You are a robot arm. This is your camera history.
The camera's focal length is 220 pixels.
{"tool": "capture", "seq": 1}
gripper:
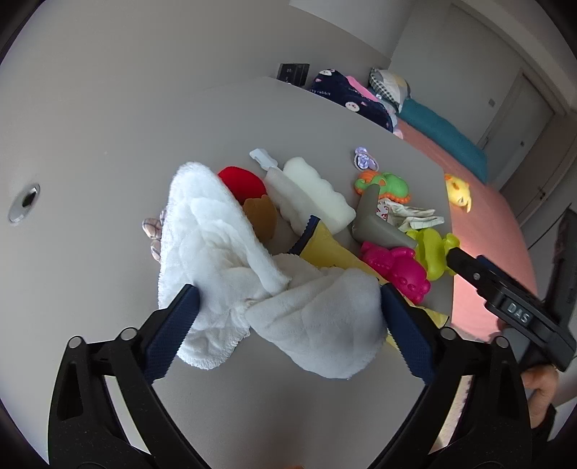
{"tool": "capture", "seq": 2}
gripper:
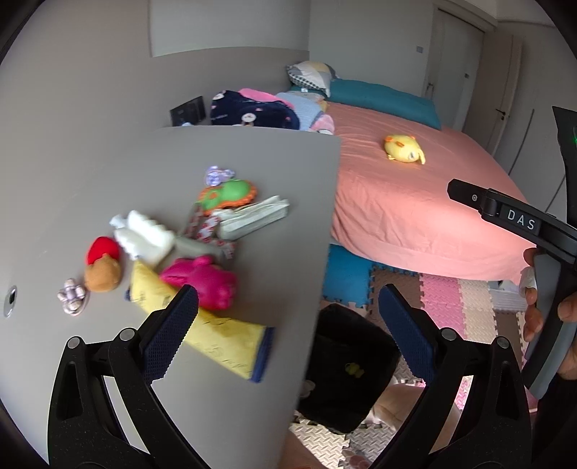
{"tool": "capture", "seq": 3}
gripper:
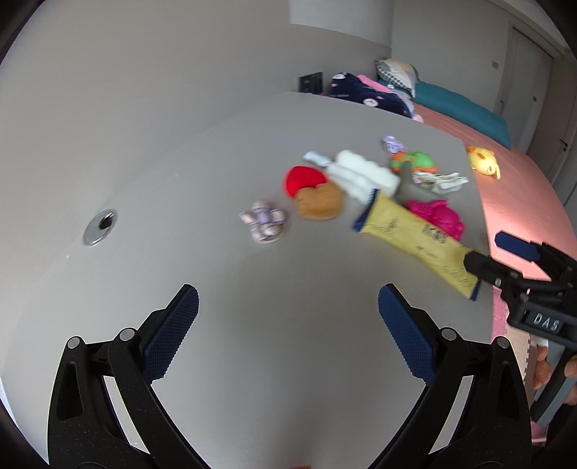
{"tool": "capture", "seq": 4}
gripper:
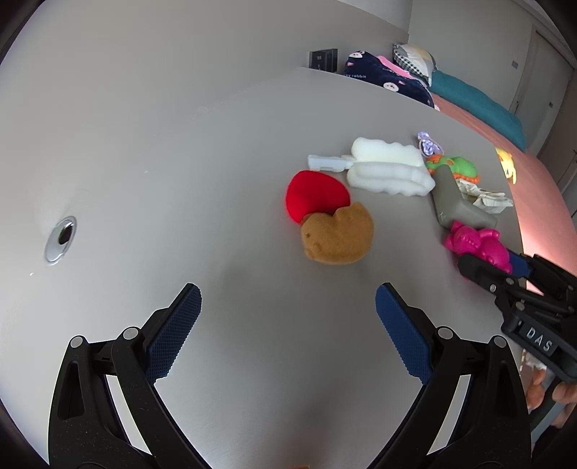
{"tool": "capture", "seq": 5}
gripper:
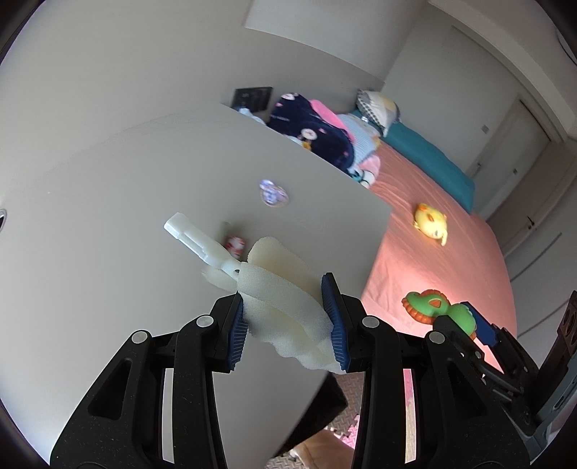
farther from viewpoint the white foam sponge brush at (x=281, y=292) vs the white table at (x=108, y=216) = the white table
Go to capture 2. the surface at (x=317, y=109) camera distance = 41 inches
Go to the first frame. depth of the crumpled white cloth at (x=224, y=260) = 4 inches
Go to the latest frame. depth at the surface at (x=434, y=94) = 75 inches
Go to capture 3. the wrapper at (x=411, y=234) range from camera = 7 inches
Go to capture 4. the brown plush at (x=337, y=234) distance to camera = 5 inches
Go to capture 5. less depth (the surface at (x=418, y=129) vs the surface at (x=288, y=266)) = the surface at (x=288, y=266)
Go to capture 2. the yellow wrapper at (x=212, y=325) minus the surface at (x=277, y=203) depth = -3 inches
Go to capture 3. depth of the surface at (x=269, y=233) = 8 inches
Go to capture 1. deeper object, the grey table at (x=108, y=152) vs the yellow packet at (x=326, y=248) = the grey table
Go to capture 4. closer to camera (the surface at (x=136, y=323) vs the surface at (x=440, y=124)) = the surface at (x=136, y=323)
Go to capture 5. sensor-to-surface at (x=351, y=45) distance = 32 inches
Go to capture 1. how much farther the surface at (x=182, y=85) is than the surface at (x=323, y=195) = 4 inches
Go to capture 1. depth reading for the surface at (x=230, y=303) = 4 inches
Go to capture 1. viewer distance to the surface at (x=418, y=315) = 3 inches
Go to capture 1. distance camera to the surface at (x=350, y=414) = 4 inches
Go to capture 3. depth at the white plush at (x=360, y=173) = 9 inches
